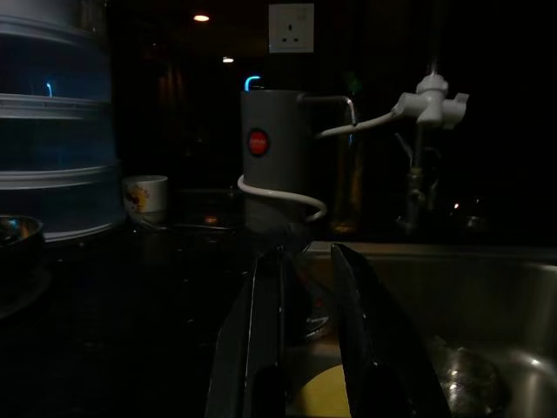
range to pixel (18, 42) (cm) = 50.4
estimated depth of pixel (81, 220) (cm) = 57.0
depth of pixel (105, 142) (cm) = 61.3
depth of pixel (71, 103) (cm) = 52.7
